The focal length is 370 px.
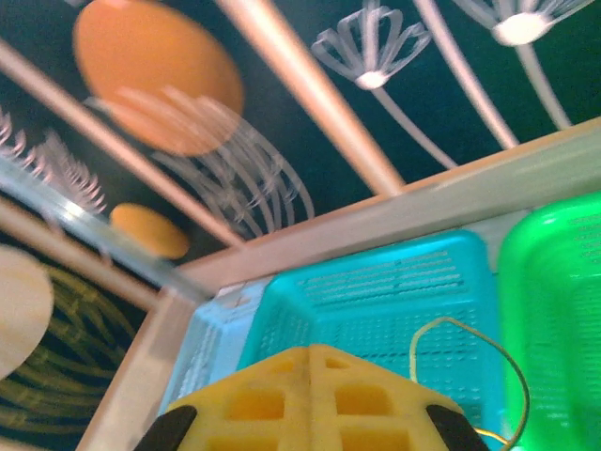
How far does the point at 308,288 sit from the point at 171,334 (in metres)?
0.464

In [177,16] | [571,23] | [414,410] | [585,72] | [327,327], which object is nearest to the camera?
[414,410]

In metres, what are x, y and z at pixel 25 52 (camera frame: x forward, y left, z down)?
(0.506, 0.378, -0.244)

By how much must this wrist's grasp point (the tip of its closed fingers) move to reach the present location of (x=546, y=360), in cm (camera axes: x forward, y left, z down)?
(27.3, -24.3, 9.6)

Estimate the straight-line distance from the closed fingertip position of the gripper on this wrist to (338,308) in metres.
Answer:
0.527

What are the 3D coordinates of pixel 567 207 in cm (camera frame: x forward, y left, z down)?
(37.3, -27.2, -2.3)

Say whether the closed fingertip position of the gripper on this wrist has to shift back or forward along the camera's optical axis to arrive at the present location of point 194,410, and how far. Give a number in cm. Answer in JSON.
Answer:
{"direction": "back", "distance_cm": 3.1}

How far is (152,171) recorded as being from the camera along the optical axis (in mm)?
642

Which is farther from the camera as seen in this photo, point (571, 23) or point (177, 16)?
point (177, 16)

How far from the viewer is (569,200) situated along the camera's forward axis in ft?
1.230

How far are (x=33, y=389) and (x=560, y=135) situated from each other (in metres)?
0.917

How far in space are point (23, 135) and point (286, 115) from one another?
1.626 ft

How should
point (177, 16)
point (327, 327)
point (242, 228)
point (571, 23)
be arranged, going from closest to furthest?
1. point (571, 23)
2. point (177, 16)
3. point (327, 327)
4. point (242, 228)

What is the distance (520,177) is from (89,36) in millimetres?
578

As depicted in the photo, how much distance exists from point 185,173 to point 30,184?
36.2 centimetres

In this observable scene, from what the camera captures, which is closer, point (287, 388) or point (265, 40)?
point (287, 388)

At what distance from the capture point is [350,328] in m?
0.584

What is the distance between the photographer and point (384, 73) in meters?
0.415

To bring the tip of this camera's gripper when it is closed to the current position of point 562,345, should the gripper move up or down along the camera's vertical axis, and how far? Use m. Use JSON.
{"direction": "down", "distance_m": 0.085}

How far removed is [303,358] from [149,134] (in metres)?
0.574

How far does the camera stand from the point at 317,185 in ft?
1.896

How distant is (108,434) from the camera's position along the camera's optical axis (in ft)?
2.427

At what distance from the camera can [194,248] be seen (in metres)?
0.816

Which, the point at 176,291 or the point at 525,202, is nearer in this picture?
the point at 525,202

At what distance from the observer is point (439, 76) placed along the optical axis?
40.4cm

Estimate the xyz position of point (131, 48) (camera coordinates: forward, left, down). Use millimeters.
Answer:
(463, 212, -228)

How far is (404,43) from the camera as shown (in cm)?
38.6
